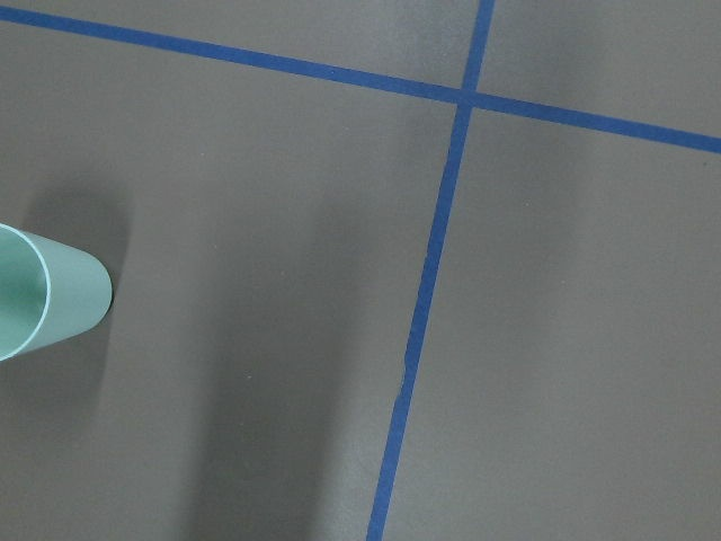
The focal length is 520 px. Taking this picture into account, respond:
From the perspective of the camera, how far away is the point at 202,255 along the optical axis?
355 millimetres

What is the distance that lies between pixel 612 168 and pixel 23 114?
408mm

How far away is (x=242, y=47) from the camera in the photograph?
14.16 inches

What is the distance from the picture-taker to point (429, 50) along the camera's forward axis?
352 millimetres

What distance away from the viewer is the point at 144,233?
35.8cm

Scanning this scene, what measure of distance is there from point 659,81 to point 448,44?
14.1 centimetres

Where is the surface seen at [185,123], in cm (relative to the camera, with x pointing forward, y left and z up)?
(36.0, 12.1, 10.1)

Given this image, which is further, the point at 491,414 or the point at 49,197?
the point at 49,197

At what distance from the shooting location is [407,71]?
35.2 centimetres

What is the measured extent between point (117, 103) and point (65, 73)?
1.75 inches

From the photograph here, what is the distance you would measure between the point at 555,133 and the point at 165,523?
370 mm

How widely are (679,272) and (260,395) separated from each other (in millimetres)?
287

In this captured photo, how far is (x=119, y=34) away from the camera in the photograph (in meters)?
0.36

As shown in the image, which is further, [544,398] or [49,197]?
[49,197]

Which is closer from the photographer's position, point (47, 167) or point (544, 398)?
point (544, 398)

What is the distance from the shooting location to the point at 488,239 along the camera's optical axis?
13.58 inches

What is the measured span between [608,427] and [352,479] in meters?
0.17

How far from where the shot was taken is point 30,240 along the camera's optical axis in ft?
0.91

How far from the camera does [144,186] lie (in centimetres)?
36.0

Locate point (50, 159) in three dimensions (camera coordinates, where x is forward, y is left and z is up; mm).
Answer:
(364, 218, 77)

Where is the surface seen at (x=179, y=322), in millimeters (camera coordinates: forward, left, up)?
(355, 124, -37)
